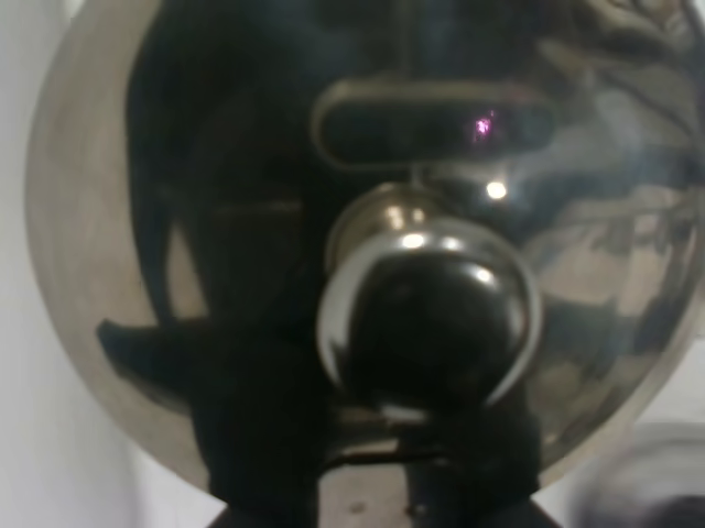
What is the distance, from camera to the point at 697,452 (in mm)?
267

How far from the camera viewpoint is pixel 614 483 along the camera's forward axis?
0.278 m

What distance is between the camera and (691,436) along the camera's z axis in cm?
26.8

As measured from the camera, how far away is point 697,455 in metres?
0.267

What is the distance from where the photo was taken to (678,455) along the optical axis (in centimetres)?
27.0

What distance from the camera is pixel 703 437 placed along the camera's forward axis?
0.266 metres

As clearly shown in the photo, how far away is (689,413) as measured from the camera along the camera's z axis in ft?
0.881
